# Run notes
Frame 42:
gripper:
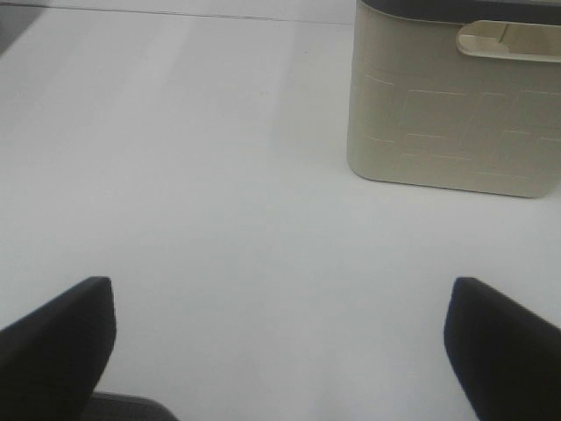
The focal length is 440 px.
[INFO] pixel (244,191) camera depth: 457 mm.
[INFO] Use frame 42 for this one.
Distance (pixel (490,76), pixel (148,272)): 328 mm.
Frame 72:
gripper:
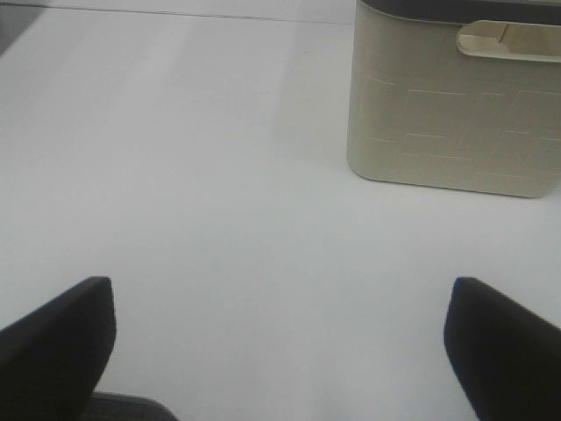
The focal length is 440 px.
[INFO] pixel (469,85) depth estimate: 352 mm.
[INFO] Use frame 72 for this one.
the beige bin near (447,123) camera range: 385 mm.
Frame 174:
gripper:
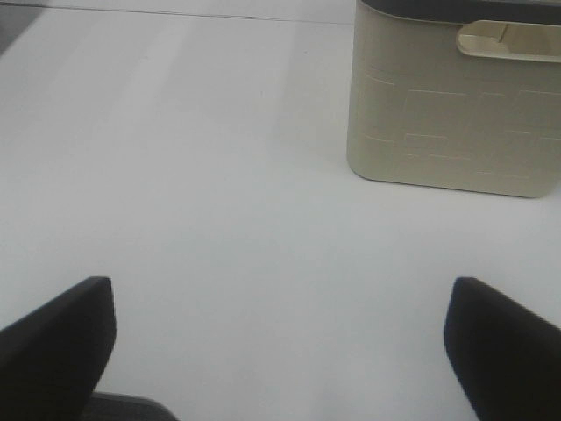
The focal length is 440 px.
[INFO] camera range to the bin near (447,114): 377 mm.
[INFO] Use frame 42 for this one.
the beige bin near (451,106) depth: 370 mm.
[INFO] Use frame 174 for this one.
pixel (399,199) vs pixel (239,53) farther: Pixel (239,53).
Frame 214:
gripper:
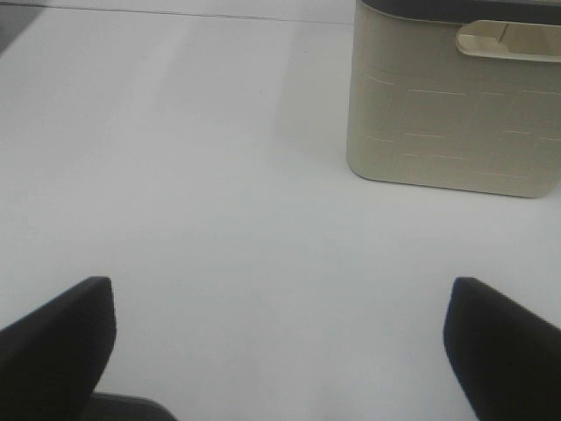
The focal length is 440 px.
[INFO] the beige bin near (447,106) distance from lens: 371 mm.
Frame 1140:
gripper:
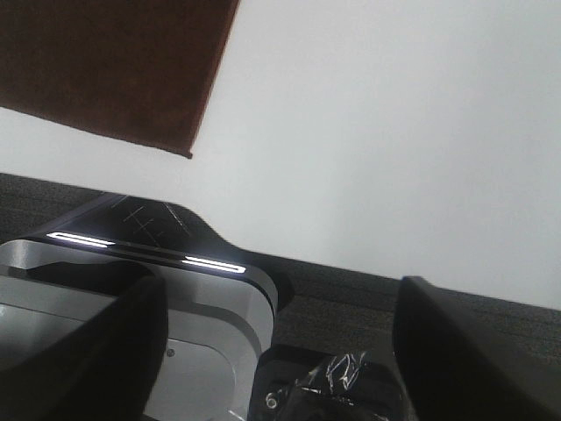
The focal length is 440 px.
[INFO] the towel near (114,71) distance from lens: 329 mm.
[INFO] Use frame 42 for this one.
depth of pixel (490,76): 341 mm.
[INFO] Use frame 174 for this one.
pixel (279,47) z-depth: 636 mm.
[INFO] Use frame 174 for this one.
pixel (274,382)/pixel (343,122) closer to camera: Pixel (274,382).
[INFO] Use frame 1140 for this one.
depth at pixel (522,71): 296 mm.
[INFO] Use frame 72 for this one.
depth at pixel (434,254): 406 mm.
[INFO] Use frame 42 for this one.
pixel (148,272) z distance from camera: 395 mm.
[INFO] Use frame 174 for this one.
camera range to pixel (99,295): 110 mm.
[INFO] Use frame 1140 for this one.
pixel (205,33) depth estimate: 320 mm.
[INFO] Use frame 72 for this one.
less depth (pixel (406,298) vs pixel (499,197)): Pixel (406,298).
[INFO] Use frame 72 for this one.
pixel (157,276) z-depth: 392 mm.
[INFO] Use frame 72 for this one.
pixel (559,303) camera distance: 373 mm.
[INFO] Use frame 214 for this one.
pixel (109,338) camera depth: 118 mm.
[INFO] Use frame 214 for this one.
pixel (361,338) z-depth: 354 mm.
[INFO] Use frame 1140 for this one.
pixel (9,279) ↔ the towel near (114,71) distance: 391 mm.
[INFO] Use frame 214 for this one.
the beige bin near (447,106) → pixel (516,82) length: 53 mm.
